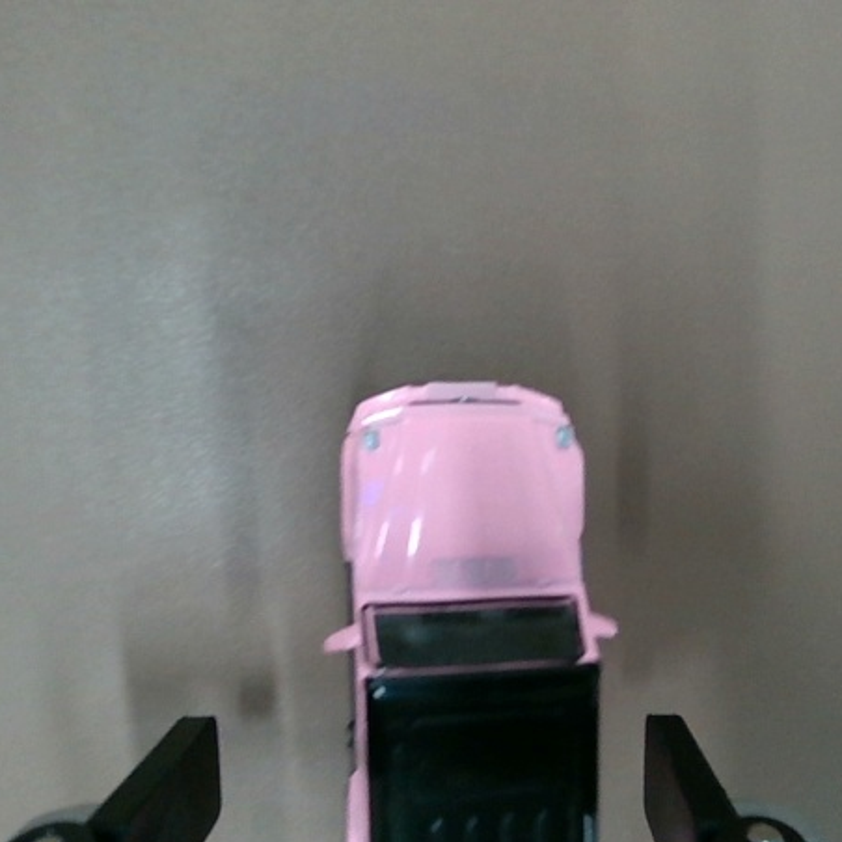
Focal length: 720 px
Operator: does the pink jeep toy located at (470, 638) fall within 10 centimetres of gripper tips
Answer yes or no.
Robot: Yes.
